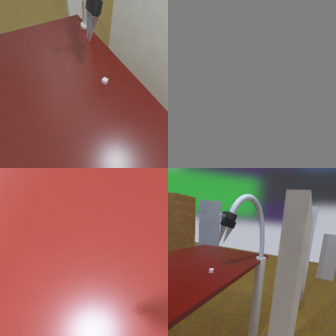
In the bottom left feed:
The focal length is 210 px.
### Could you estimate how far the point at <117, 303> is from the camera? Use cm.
33

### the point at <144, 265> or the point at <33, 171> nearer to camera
point at <144, 265>

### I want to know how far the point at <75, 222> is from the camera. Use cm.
38

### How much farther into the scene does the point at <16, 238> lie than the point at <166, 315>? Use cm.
10

